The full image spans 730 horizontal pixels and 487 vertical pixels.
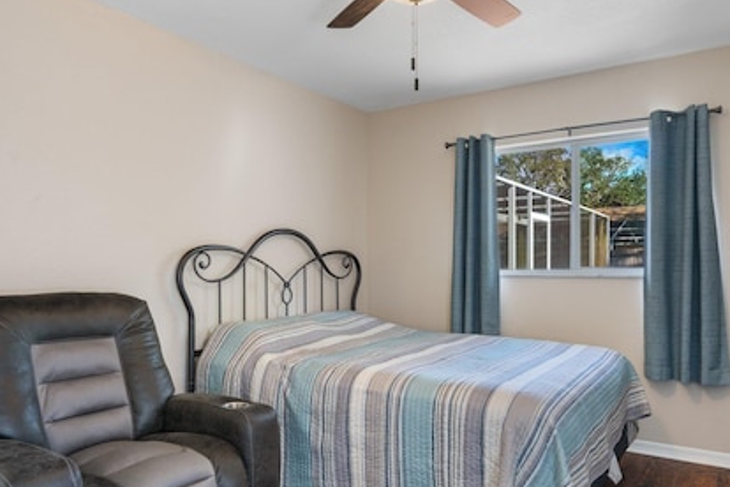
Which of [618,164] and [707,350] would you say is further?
[618,164]

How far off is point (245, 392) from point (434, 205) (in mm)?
2227

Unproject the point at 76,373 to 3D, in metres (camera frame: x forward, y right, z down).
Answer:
(2.20, -1.19, 0.54)

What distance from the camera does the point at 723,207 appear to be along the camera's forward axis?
3.10 meters

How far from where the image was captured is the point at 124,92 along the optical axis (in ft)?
9.51

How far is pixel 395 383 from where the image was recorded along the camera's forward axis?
2.30m

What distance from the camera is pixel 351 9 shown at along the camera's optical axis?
2.27 metres

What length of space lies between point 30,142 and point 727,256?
3794 millimetres

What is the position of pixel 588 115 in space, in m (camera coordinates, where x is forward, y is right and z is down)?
(3.60, 1.54, -0.87)

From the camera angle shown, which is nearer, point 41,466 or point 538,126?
point 41,466

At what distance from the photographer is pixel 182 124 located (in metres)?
3.17

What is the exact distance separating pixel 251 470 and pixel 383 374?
0.70 m

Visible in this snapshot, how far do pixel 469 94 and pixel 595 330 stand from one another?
2012 mm

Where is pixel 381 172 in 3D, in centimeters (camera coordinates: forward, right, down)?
(460, 15, -61)

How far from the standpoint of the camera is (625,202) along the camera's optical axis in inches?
138

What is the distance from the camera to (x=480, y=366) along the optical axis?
2.49 meters

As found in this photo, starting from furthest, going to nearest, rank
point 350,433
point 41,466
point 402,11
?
point 402,11
point 350,433
point 41,466

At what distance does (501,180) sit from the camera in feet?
13.4

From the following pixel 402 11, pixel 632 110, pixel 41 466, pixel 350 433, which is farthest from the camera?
pixel 632 110

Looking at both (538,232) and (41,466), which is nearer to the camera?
(41,466)

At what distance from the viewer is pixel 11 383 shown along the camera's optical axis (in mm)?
1982

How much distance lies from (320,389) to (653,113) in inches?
103

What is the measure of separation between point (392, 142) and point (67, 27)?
2.51m
